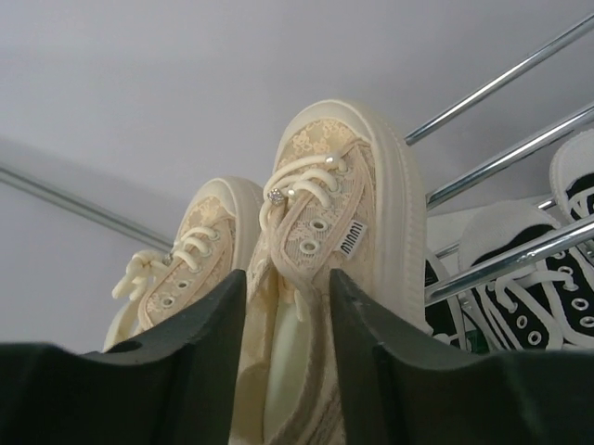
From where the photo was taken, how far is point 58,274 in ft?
2.534

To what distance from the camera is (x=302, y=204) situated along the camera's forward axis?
178 mm

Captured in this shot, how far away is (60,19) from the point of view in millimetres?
392

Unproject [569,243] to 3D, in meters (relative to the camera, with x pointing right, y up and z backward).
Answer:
(0.125, -0.008, -0.165)

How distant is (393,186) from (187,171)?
1.708 ft

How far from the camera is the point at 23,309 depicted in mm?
720

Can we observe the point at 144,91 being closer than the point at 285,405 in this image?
No

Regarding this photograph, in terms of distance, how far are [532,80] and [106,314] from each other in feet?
2.935

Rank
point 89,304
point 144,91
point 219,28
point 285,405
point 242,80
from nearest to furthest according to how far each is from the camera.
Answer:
point 285,405, point 219,28, point 242,80, point 144,91, point 89,304

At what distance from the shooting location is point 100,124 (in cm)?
54.8

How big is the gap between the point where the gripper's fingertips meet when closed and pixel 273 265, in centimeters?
1.8

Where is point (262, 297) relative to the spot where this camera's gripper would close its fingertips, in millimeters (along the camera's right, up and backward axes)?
(-12, -12, -16)

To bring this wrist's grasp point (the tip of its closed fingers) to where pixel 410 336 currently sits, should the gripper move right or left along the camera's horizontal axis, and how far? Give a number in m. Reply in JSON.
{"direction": "right", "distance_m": 0.029}

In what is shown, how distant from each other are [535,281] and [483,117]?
0.748ft

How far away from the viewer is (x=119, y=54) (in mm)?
421

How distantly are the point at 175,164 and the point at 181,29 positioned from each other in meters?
0.277

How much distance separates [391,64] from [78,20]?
0.339m

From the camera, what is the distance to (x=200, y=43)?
1.273 ft

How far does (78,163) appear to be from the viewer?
26.40 inches

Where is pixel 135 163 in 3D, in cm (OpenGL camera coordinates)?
(-28.3, 10.9, -63.7)

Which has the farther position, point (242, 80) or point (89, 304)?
point (89, 304)

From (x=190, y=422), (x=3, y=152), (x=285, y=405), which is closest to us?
(x=190, y=422)

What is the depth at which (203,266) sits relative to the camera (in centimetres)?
24.2

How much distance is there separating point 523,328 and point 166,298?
0.229m

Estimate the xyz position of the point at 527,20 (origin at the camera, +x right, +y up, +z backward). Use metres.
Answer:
(0.196, 0.174, -0.305)

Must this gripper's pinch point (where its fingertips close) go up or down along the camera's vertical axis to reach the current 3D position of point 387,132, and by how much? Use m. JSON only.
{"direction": "up", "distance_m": 0.071}
